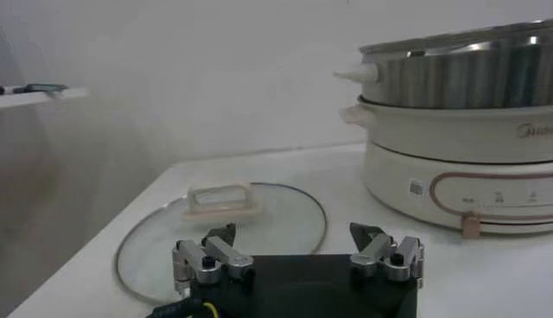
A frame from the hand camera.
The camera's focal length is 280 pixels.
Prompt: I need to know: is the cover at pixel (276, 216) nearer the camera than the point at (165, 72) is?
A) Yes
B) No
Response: A

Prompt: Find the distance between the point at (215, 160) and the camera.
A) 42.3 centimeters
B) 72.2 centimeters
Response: B

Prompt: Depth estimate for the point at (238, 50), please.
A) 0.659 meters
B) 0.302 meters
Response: A

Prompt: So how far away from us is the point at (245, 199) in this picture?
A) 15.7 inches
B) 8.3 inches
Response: A

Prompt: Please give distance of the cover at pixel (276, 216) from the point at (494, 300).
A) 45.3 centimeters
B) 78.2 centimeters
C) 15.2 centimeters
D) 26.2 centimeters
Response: D

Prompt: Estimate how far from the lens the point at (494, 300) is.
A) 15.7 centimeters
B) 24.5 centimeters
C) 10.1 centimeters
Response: B

